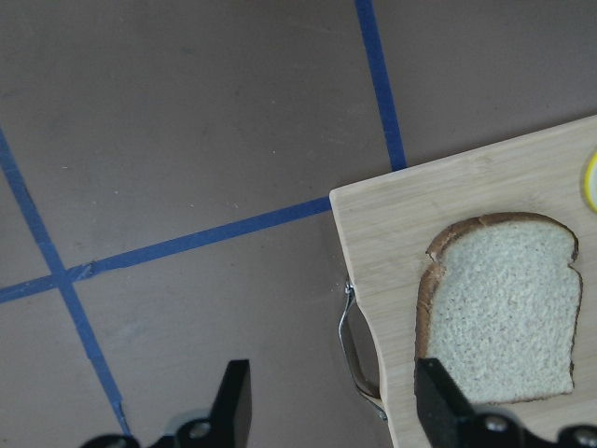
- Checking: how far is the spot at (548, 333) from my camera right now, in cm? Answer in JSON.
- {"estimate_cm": 29.6}
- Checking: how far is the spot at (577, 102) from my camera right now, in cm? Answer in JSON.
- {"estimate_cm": 27.6}
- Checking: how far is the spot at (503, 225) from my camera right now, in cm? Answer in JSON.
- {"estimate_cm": 26.8}
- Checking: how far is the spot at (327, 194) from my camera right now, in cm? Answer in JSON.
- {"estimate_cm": 28.5}
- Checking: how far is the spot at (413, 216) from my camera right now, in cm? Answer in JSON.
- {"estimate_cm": 27.7}
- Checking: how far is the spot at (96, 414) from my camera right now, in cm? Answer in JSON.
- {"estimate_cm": 32.2}
